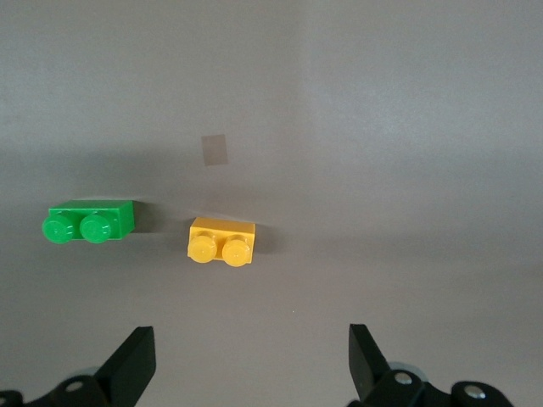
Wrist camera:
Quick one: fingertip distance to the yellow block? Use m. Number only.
0.159
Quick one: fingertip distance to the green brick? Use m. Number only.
0.197
